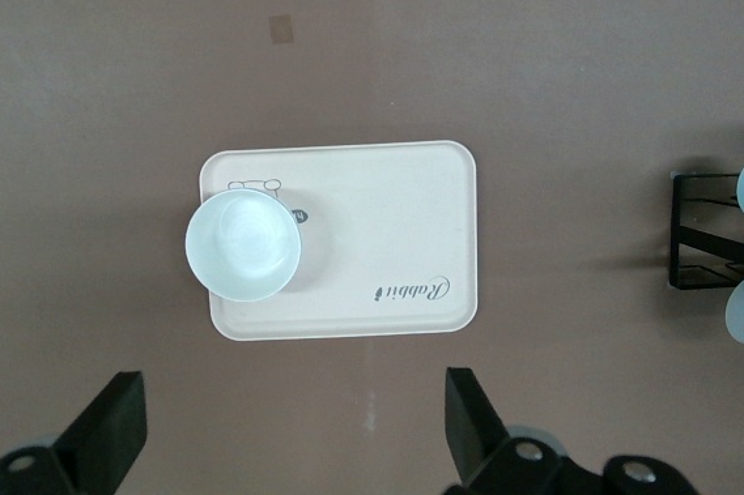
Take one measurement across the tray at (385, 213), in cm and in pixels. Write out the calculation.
True span ≈ 22.0 cm
Endpoints: (336, 147), (345, 336)
Span in pixels = √((345 - 336)² + (336 - 147)²) = 189 px
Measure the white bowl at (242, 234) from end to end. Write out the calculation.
True span ≈ 11.9 cm
Endpoints: (185, 245), (300, 245)
Span in pixels = 300 - 185 = 115 px
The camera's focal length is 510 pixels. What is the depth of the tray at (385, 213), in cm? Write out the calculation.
Distance = focal length × true span / span in pixels = 510 × 22.0 / 189 = 59.4 cm
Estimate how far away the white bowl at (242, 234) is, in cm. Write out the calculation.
Distance = focal length × true span / span in pixels = 510 × 11.9 / 115 = 52.8 cm
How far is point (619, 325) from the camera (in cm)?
58.8
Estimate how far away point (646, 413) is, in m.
0.600
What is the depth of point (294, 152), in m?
0.565
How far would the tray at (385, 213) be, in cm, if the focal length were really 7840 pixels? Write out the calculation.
Distance = focal length × true span / span in pixels = 7840 × 22.0 / 189 = 912.6 cm
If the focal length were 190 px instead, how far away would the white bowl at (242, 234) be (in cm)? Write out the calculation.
Distance = focal length × true span / span in pixels = 190 × 11.9 / 115 = 19.7 cm
